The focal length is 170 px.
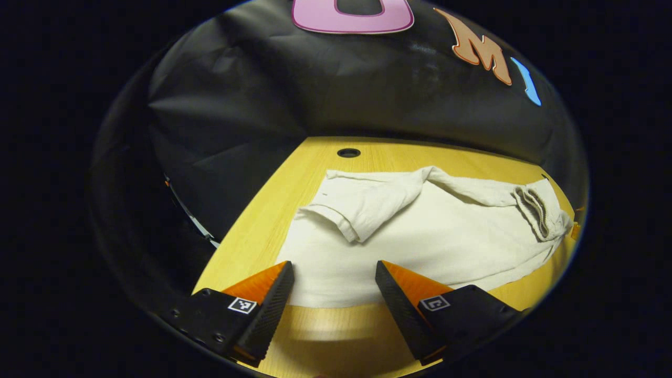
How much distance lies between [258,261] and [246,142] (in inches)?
15.02

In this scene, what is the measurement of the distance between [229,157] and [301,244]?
0.408m

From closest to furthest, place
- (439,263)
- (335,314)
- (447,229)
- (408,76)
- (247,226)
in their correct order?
1. (335,314)
2. (439,263)
3. (447,229)
4. (247,226)
5. (408,76)

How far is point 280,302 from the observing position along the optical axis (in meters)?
0.088

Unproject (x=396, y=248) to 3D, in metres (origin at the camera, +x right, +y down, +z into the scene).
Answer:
(0.062, 0.064, 0.153)

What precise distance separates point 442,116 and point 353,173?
32.4 centimetres

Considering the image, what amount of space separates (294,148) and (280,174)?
0.168 m

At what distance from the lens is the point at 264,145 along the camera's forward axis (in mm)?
420

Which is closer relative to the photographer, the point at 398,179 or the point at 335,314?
the point at 335,314

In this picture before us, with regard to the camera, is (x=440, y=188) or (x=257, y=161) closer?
(x=440, y=188)

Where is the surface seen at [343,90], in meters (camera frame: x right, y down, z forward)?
(0.019, -0.267, 0.319)

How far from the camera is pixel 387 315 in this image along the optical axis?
0.319ft

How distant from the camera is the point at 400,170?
300mm

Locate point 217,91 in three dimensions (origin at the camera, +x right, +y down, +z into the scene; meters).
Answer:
(-0.299, -0.292, 0.269)

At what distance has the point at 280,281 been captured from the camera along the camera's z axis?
99 mm

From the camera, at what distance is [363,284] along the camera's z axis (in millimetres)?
125

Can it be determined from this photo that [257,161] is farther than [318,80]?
Yes

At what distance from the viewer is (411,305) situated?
0.213 ft

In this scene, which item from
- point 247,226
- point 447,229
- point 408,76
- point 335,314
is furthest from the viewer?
point 408,76

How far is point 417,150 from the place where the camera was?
1.270 feet

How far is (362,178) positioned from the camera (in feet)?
0.868

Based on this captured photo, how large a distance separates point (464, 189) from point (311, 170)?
26.9 centimetres

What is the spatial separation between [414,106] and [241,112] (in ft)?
1.429
